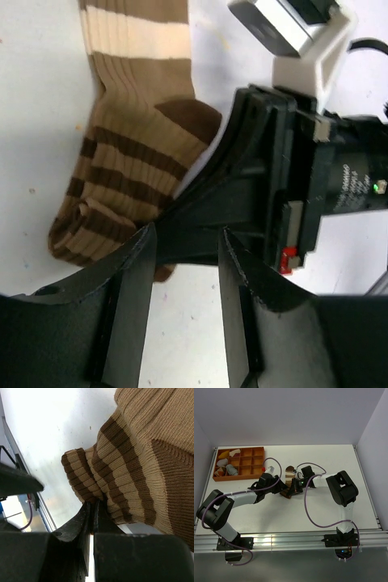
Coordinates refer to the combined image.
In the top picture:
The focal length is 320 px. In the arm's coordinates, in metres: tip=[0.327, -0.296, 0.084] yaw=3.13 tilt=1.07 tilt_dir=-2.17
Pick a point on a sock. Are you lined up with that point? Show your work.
Sock: at (136, 154)
Going straight down, the gripper lands at: (123, 220)
Error right in the picture ~ 0.013 m
Error up in the picture ~ 0.040 m
Picture right, in the arm's axes = (cos(yaw), sin(yaw)) = (cos(3.13), sin(3.13)) = (-1.000, 0.012)
Picture up, in the arm's axes = (-sin(yaw), cos(yaw)) = (-0.012, -1.000)
Move = error right * picture right + error up * picture up = 0.013 * (-1.000, 0.012) + 0.040 * (-0.012, -1.000) = (-0.013, -0.040) m
Goal = tip + move = (0.327, -0.296) + (-0.013, -0.040) = (0.314, -0.336) m
Length of the move = sqrt((-0.013)**2 + (-0.040)**2) = 0.042 m
Lined up (within 0.02 m)? 0.042 >= 0.02, so no
